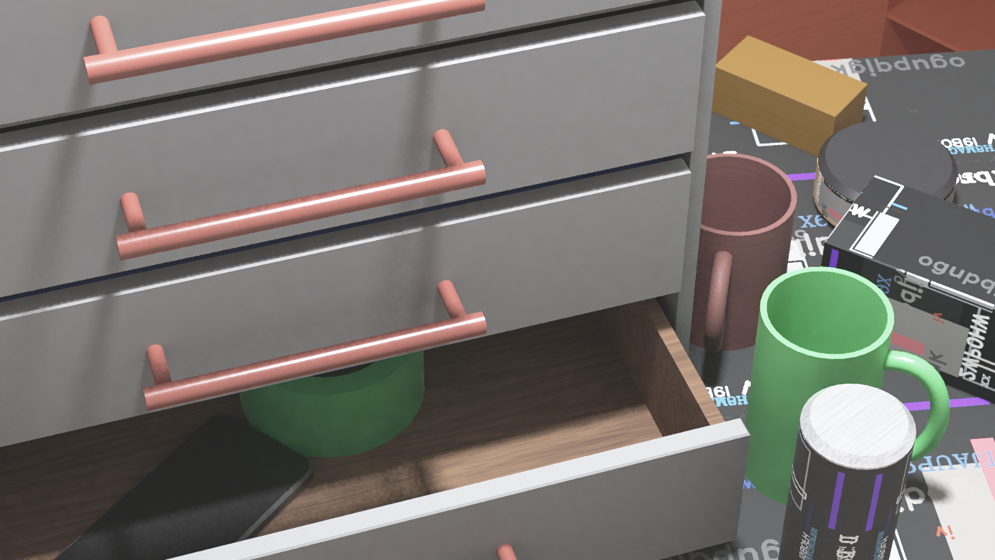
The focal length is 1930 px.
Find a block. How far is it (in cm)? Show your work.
Location: (785, 94)
Edge pixels: (771, 136), (803, 58)
Size in the image = sqrt((803 - 771)^2 + (136 - 58)^2) = 84 px
Real size: about 5.5 cm
Distance from the camera = focal length * real size / size in the image = 1930 * 5.5 / 84 = 126.4 cm
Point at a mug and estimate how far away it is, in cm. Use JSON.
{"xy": [798, 373], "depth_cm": 95.8}
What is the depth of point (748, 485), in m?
1.033
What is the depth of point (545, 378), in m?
1.076
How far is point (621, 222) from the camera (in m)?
0.947
